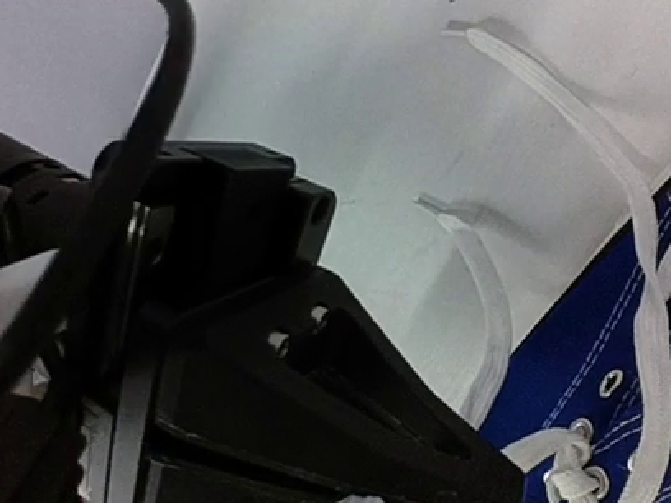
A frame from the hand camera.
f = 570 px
[request] Say the depth of the spot at pixel (523, 260).
[A] 43.2 centimetres
[B] 22.2 centimetres
[reply] [B] 22.2 centimetres
[request] Determine whether the spot at pixel (658, 469) is located at a distance greater than 30 centimetres from the camera.
[A] Yes
[B] No
[reply] [B] No
[request] Let me know the depth of the spot at pixel (411, 125).
[A] 27.6 centimetres
[B] 93.2 centimetres
[C] 41.4 centimetres
[D] 62.1 centimetres
[reply] [A] 27.6 centimetres
[request] Tell me how far into the scene the spot at pixel (604, 4) sits, measured from the camera.
[A] 63.7 centimetres
[B] 20.3 centimetres
[C] 36.0 centimetres
[D] 112.6 centimetres
[reply] [B] 20.3 centimetres
[request] How far off is the spot at pixel (55, 234) from whoever took this picture?
[A] 31.3 centimetres
[B] 12.5 centimetres
[C] 19.8 centimetres
[reply] [B] 12.5 centimetres
